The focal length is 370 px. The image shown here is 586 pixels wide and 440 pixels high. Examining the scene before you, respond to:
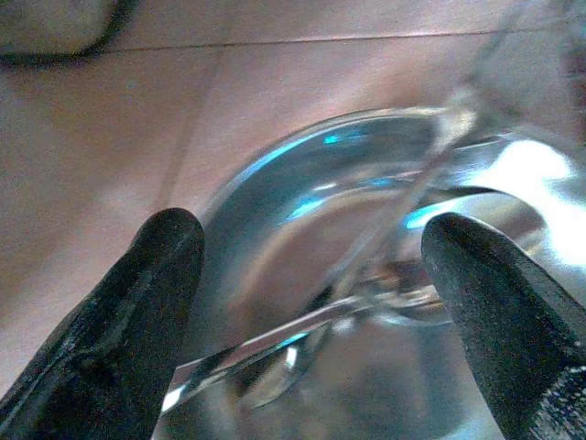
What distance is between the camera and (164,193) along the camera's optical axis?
0.644ft

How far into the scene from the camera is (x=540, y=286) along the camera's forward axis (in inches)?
2.62

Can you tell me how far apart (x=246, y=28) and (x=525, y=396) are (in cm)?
24.4

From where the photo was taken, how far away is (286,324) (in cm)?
14.5

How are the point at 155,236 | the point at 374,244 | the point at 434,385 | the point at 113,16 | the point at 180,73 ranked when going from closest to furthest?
the point at 155,236 < the point at 434,385 < the point at 374,244 < the point at 180,73 < the point at 113,16

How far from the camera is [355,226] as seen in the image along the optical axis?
16.0cm

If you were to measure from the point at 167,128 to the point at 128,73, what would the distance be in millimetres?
62

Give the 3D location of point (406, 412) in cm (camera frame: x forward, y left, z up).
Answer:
(13.1, -3.9, -6.7)

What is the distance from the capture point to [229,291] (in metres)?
0.159

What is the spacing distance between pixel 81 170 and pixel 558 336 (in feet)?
0.766

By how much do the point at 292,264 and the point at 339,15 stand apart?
162 millimetres

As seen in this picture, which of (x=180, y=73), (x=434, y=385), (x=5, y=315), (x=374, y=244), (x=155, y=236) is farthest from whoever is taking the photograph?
(x=180, y=73)

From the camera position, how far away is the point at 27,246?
0.199 m

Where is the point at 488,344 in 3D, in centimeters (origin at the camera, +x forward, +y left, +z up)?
(7.7, -4.0, -2.5)

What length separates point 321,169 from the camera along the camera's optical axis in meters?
0.164

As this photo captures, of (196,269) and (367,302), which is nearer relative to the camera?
(196,269)

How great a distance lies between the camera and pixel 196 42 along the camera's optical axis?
244 millimetres

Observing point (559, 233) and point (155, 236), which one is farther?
point (559, 233)

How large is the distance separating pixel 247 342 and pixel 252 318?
0.036ft

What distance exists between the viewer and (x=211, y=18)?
0.251 meters

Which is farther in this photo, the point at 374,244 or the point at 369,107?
the point at 369,107

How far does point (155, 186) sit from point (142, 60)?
104mm

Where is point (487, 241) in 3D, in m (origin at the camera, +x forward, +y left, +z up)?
(0.080, -0.041, -0.004)
